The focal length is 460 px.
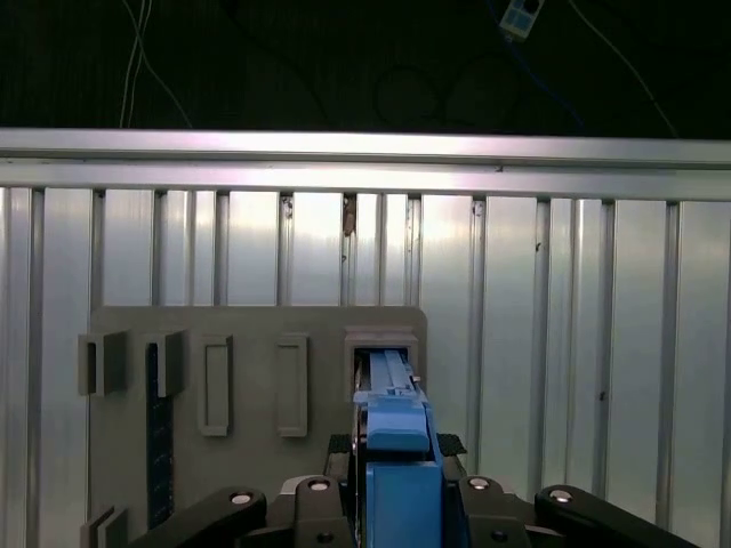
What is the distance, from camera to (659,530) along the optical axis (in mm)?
97

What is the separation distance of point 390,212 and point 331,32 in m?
1.005

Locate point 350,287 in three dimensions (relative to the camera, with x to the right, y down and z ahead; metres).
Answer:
(-0.008, 0.005, 0.285)

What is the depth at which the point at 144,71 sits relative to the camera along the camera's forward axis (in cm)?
113.4

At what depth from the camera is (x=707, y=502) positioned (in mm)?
279

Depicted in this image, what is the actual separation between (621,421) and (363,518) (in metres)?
0.224

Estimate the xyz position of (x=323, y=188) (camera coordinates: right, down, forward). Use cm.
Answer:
(-2.4, -5.6, 28.3)

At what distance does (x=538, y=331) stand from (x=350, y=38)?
1.043 m

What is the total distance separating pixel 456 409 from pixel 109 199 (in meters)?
0.256

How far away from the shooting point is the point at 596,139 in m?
0.277

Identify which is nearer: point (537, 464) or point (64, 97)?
point (537, 464)

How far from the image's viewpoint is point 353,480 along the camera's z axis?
133 mm

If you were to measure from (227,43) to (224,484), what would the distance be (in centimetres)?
113.3

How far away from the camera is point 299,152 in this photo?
0.282m

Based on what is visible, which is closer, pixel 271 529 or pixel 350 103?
pixel 271 529

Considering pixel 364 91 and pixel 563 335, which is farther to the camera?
pixel 364 91

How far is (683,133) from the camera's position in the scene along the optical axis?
109.4 cm

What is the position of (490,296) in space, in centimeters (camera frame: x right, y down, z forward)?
(7.9, 1.1, 28.2)

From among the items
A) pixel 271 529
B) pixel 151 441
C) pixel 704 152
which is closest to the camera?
pixel 271 529

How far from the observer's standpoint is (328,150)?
0.925 ft

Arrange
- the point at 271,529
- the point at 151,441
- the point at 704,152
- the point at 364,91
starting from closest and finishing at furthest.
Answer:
the point at 271,529
the point at 151,441
the point at 704,152
the point at 364,91

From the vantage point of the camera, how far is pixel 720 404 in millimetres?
279

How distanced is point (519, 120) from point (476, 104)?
110 millimetres
